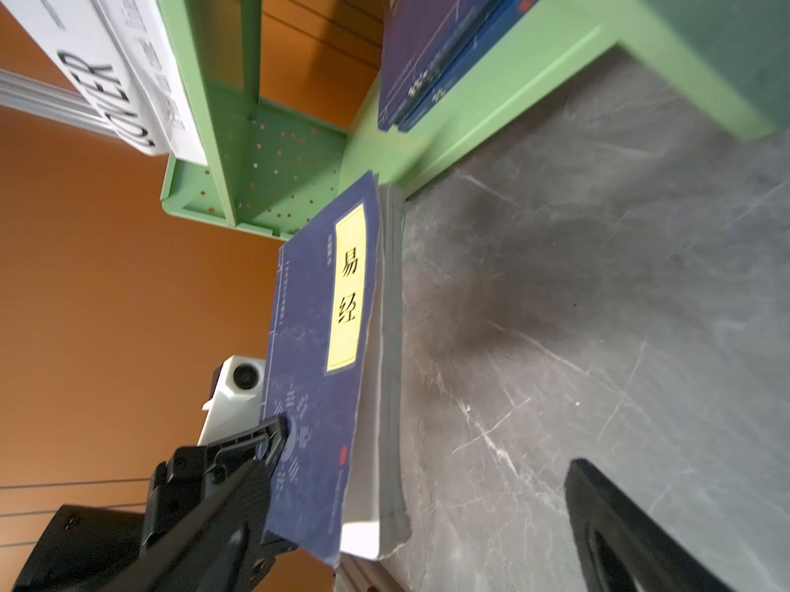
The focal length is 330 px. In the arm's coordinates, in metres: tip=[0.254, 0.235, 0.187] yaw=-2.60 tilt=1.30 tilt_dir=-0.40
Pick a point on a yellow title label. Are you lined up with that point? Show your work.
Yellow title label: pixel (352, 225)
Going straight down, the gripper lands at: (731, 461)
Gap right in the picture ≈ -0.079 m
Gap up in the picture ≈ 0.127 m
Picture right, in the arm's axes = (cos(yaw), sin(yaw)) = (cos(-2.60), sin(-2.60)) = (-0.857, -0.516)
Picture up, in the arm's axes = (-sin(yaw), cos(yaw)) = (0.516, -0.857)
Move = gap right × picture right + gap up × picture up = -0.079 × (-0.857, -0.516) + 0.127 × (0.516, -0.857) = (0.133, -0.068) m
Target = tip + move = (0.254, 0.235) + (0.133, -0.068) = (0.387, 0.167) m
Length of the move = √(0.133² + (-0.068)²) = 0.149 m
Lined up (within 0.02 m)? 0.149 ≥ 0.02, so no
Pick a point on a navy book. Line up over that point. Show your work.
Navy book: pixel (326, 284)
Going straight down, the gripper lands at: (731, 461)
Gap right in the picture ≈ -0.108 m
Gap up in the picture ≈ 0.099 m
Picture right, in the arm's axes = (cos(yaw), sin(yaw)) = (cos(-2.60), sin(-2.60)) = (-0.857, -0.516)
Picture up, in the arm's axes = (-sin(yaw), cos(yaw)) = (0.516, -0.857)
Move = gap right × picture right + gap up × picture up = -0.108 × (-0.857, -0.516) + 0.099 × (0.516, -0.857) = (0.144, -0.029) m
Target = tip + move = (0.254, 0.235) + (0.144, -0.029) = (0.398, 0.206) m
Length of the move = √(0.144² + (-0.029)²) = 0.147 m
Already lined up (within 0.02 m)? 0.147 ≥ 0.02, so no
